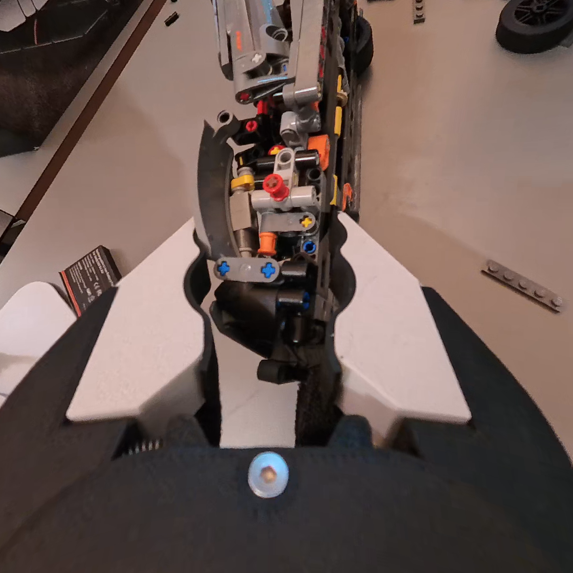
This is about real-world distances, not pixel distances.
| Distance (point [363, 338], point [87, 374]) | 6.1 cm |
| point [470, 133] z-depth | 21.0 cm |
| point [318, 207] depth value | 12.0 cm |
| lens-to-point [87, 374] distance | 6.9 cm |
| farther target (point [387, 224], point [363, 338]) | point [387, 224] |
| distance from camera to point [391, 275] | 9.7 cm |
